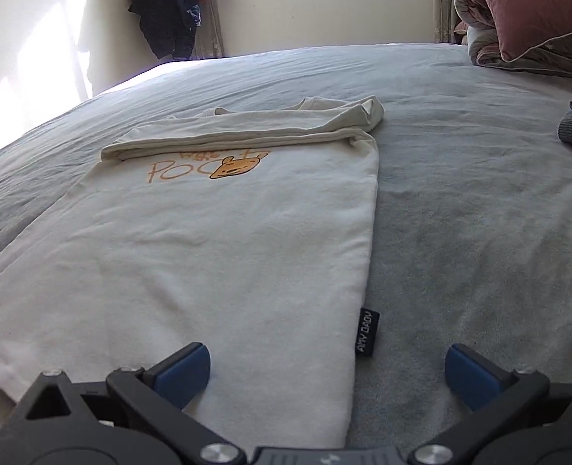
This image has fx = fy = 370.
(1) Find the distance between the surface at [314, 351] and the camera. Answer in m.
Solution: 0.149
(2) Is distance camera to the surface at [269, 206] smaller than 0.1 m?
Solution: No.
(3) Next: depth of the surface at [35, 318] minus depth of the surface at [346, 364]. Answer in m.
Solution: 0.062
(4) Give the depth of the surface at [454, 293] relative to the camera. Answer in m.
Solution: 0.164
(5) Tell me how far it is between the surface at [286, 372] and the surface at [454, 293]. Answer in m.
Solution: 0.090
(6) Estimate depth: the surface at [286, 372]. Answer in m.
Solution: 0.143
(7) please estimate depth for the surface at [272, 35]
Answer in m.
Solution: 2.491
